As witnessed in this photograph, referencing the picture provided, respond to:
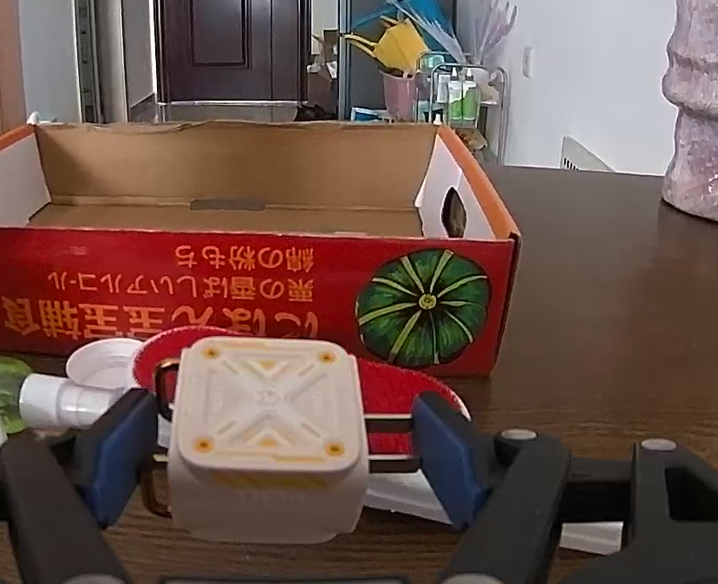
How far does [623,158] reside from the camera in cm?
120.6

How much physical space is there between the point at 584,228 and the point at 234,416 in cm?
42.7

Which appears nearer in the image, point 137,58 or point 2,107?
point 2,107

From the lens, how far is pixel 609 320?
1.178 ft

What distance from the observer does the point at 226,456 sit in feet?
0.383

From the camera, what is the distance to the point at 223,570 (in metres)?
0.194

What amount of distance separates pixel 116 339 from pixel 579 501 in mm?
239

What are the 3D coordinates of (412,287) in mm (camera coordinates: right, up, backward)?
(23, 2, -277)

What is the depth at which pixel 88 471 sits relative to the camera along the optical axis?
0.089 m

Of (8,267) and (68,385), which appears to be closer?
(68,385)

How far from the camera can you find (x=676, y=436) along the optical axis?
265 mm

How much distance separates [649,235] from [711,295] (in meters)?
0.107

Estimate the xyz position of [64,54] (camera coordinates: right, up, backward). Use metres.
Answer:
(-1.558, 1.268, -3.029)

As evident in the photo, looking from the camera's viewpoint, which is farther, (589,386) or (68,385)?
(589,386)

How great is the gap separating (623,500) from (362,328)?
0.202 m

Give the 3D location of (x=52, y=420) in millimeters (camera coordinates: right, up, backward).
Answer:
(-117, -52, -227)

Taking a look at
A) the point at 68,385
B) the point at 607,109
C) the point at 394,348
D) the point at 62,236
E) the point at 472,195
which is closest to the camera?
the point at 68,385

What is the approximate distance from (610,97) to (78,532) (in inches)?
54.87

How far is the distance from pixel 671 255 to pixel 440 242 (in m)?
0.276

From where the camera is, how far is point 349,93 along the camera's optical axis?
10.036ft

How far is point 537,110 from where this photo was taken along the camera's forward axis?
1.740 m

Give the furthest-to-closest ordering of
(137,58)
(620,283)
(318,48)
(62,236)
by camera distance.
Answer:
(318,48) → (137,58) → (620,283) → (62,236)

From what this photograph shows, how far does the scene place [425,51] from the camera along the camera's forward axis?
2.304 m
